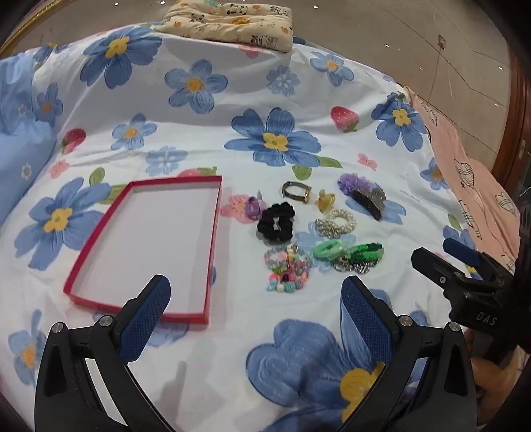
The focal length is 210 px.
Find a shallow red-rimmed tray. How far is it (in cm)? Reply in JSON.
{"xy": [159, 225], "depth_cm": 32.0}
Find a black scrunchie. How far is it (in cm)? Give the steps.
Location: (284, 212)
Endpoints: (260, 219), (292, 223)
Size in pixels = √((292 − 260)² + (223 − 219)²) = 32 px
Actual size ≈ 5.0 cm
Distance from the camera = focal length × actual size / size in pixels = 210 × 5.0 / 32 = 32.8 cm
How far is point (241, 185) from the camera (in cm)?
41.4
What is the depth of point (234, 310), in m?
0.215
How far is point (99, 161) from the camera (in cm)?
42.4
